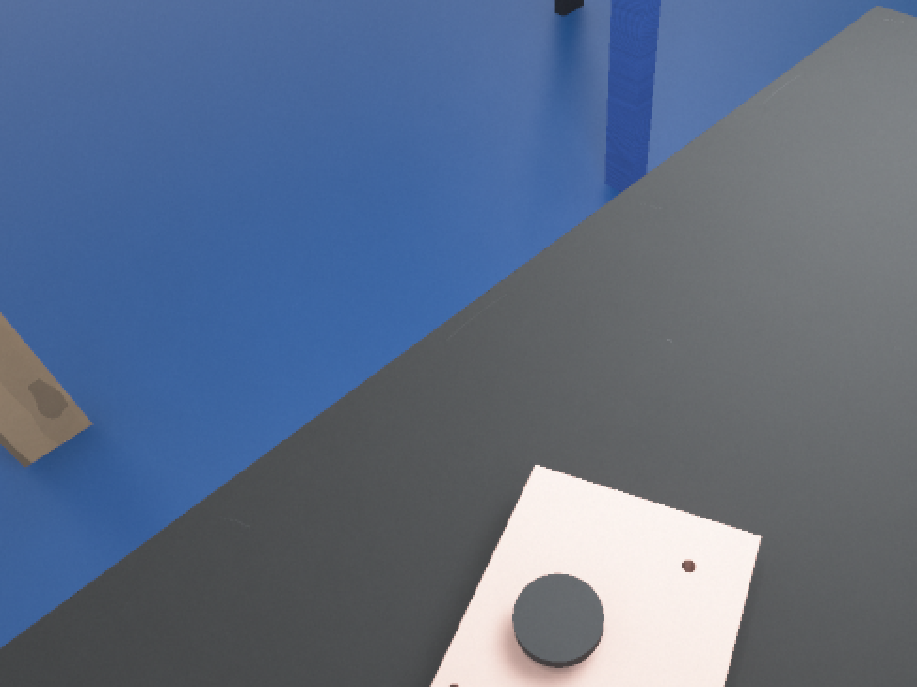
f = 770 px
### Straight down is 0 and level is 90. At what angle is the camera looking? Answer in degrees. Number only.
43

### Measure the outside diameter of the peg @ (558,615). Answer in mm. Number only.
33

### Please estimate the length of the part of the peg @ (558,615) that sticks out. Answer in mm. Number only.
6

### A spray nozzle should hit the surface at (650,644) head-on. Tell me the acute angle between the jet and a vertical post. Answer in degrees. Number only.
0

